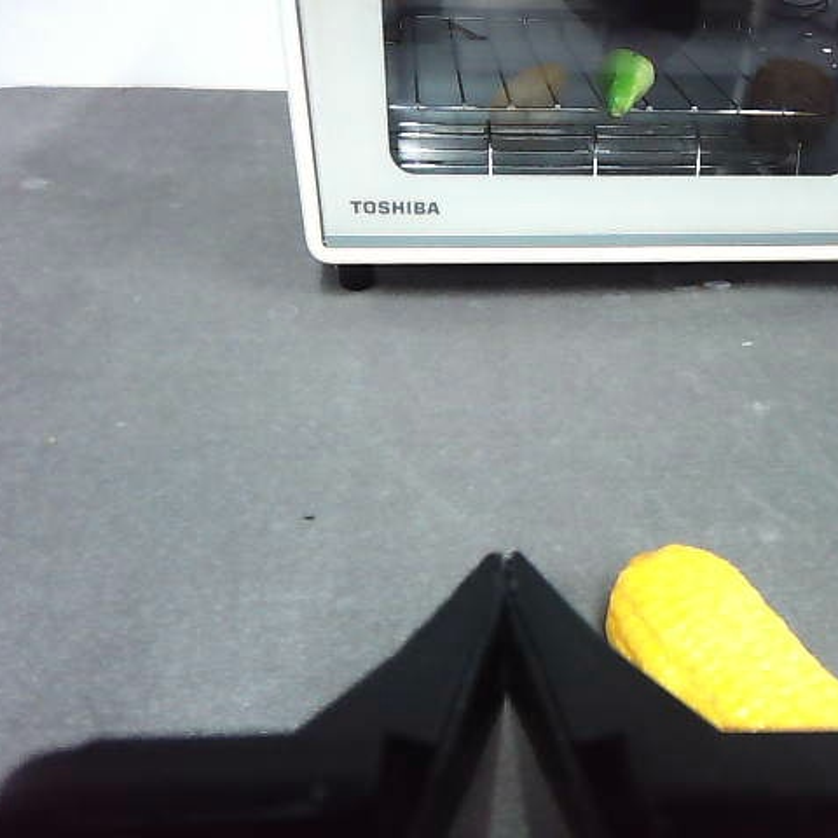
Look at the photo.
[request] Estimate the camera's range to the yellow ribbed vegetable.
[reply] 8.1 inches
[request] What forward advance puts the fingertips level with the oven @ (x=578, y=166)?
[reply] 11.6 inches
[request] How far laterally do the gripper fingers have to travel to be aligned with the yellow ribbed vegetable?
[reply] Right 1.9 inches
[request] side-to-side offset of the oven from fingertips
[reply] Right 1.4 inches
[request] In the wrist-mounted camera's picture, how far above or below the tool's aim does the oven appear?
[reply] Up 2.0 inches
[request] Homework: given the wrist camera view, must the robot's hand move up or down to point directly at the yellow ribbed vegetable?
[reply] Down
